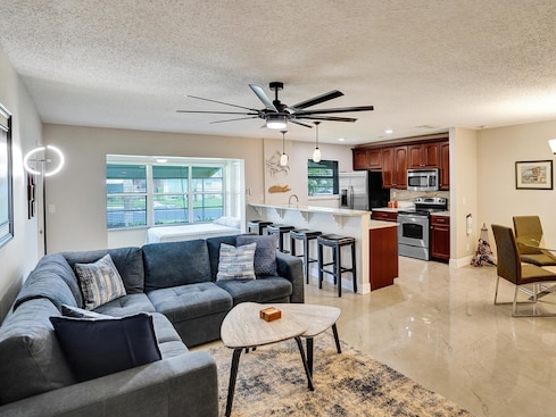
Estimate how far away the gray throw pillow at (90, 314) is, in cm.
196.4
